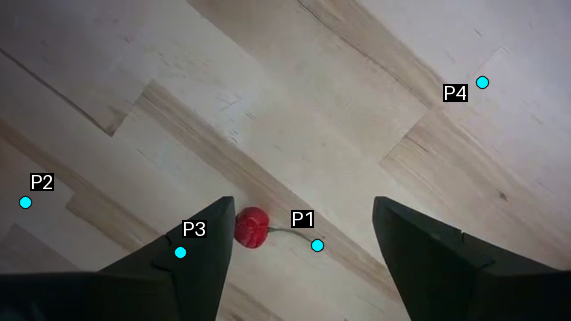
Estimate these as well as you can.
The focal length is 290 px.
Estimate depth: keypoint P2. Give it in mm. 181
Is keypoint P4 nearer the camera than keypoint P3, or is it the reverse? keypoint P3
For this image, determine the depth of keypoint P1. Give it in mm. 179
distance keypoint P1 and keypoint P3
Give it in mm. 126
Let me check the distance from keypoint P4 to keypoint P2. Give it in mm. 279
